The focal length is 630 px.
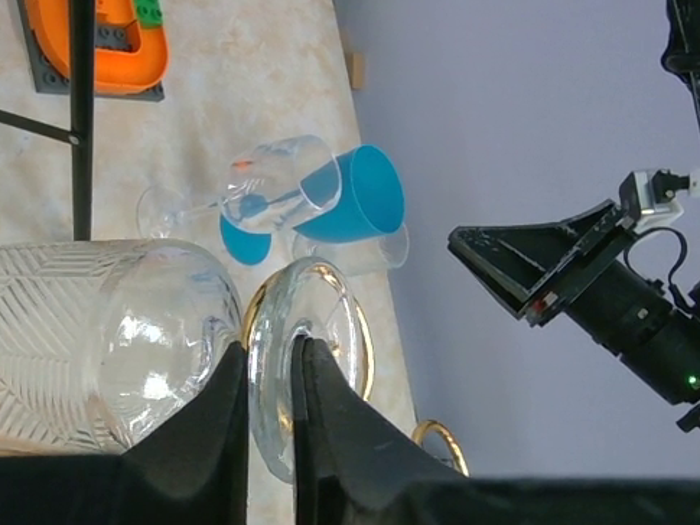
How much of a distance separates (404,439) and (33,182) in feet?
1.50

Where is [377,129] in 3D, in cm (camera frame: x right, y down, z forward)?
(3.8, -19.9, 94.4)

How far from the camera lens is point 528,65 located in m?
0.82

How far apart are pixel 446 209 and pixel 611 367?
0.29 metres

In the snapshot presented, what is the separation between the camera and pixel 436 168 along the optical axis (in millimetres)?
901

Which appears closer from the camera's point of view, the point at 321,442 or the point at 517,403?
the point at 321,442

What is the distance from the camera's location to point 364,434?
0.292 feet

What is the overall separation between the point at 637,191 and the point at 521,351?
386mm

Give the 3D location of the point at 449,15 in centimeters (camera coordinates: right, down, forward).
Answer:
(13.2, -33.5, 86.7)

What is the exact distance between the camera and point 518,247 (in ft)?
1.64

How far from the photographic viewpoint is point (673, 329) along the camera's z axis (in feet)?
1.55

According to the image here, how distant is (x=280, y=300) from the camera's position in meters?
0.16

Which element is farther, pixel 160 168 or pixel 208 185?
pixel 208 185

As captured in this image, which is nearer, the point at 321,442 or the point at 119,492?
the point at 119,492

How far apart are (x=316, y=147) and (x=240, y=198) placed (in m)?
0.07

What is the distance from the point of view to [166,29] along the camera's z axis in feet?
1.99

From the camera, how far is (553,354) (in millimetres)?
834

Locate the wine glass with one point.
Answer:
[78,345]
